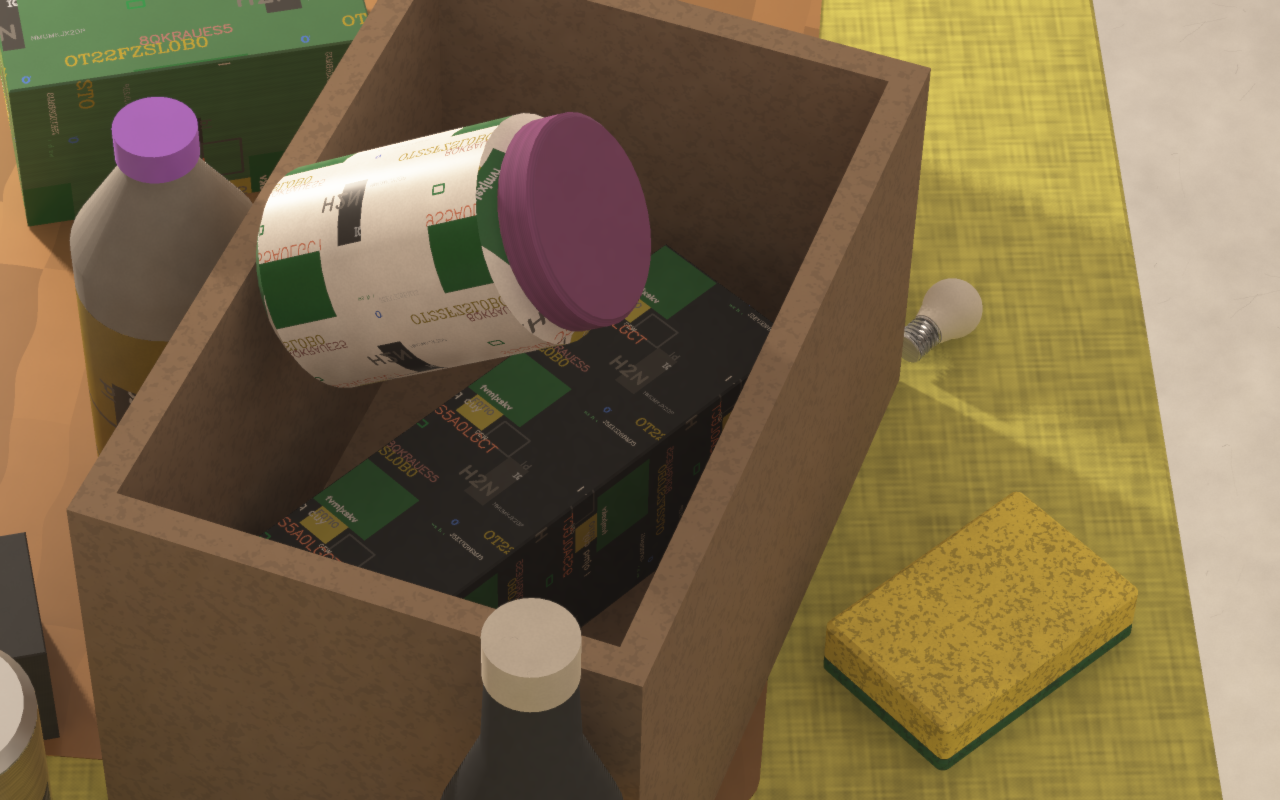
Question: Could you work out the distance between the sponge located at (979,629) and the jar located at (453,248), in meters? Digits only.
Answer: 0.27

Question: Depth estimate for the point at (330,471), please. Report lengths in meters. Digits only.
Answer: 1.51

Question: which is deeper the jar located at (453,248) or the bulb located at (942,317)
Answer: bulb

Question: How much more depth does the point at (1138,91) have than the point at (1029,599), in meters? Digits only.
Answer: 1.20

